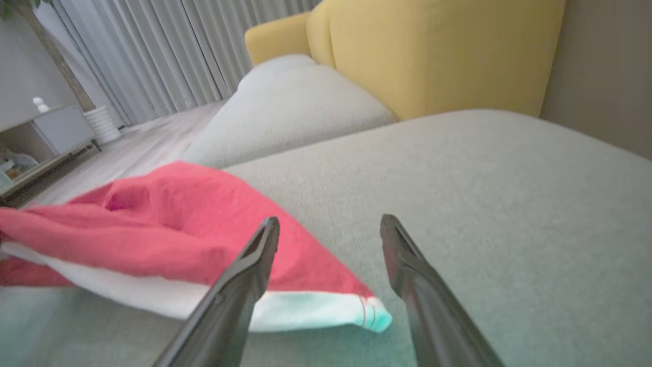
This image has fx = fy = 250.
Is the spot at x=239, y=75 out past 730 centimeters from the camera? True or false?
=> false
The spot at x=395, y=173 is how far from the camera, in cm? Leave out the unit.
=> 27.2
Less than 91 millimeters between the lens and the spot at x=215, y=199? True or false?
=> false
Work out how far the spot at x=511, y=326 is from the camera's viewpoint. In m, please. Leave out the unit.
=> 0.135
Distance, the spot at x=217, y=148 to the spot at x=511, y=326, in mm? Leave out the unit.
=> 610
